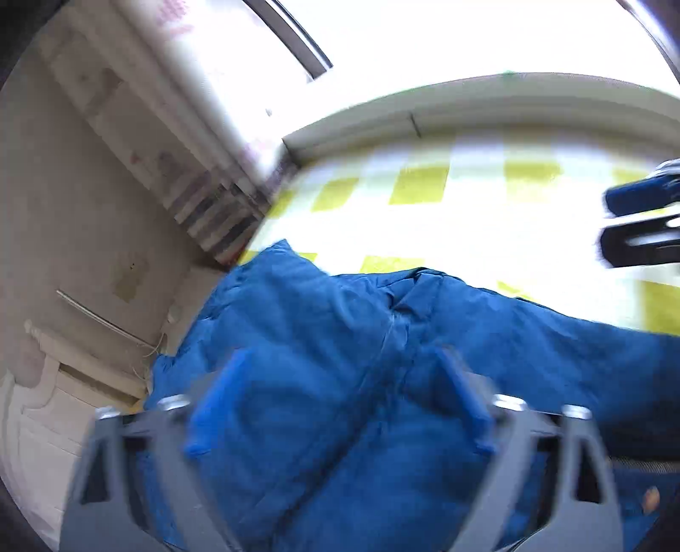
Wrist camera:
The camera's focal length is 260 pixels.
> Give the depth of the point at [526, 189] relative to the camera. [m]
~0.179 m
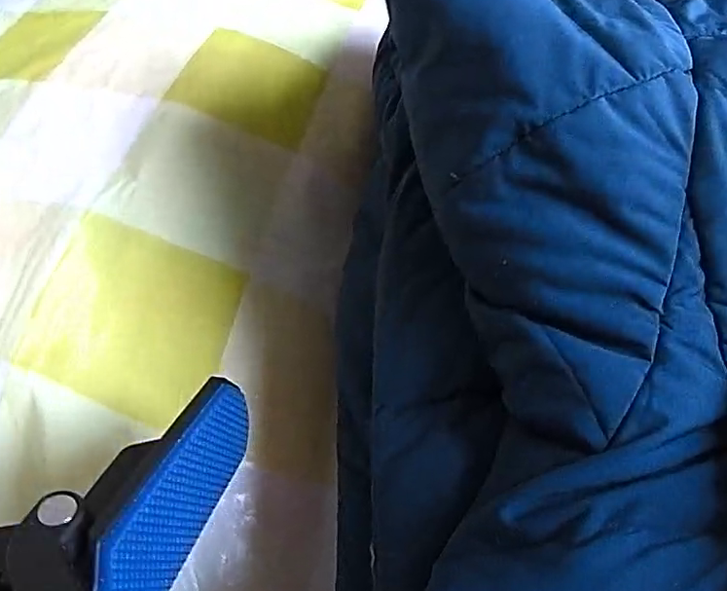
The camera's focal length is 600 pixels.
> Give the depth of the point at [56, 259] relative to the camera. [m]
~0.171 m
